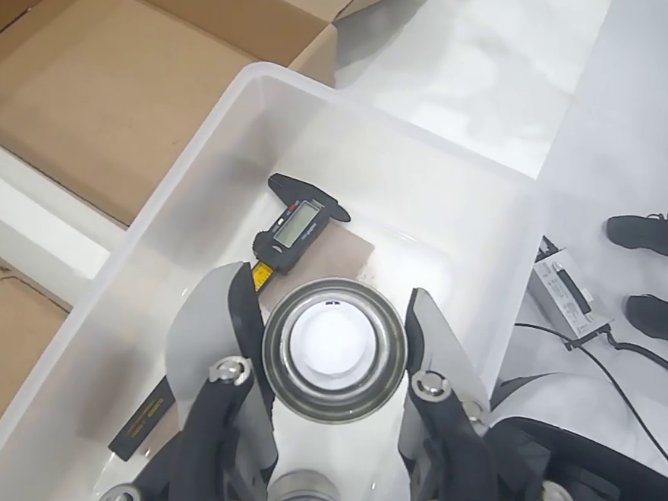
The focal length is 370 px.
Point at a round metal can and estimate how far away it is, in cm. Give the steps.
Pixel: (335, 344)
Opposite edges: (262, 350), (406, 350)
Span in pixels = 406 - 262 = 144 px
Physical span ≈ 4.3 cm
Depth = focal length · physical span / span in pixels = 370 · 4.3 / 144 = 11.0 cm
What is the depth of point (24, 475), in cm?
17.9
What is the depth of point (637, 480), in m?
0.61
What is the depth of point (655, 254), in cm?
111.3
